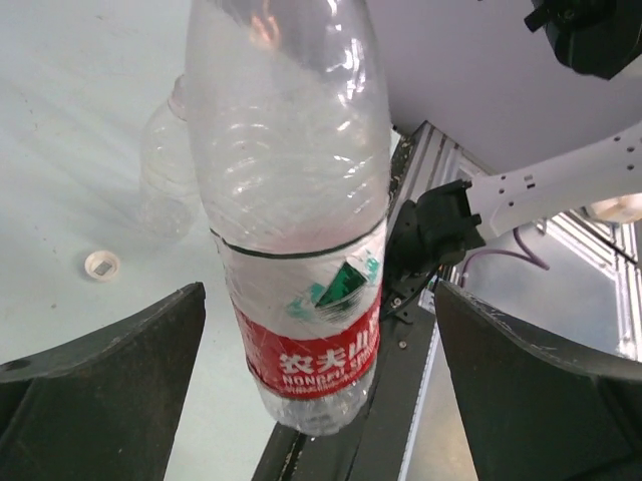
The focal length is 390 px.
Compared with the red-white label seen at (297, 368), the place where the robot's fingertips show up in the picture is higher.
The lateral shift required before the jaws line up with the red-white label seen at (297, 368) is 0.8 cm to the left.
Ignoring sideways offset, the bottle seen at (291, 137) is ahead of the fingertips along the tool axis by 1.8 cm.
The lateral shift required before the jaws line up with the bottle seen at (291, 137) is 0.8 cm to the left.
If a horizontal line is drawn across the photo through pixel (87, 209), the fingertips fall below it.
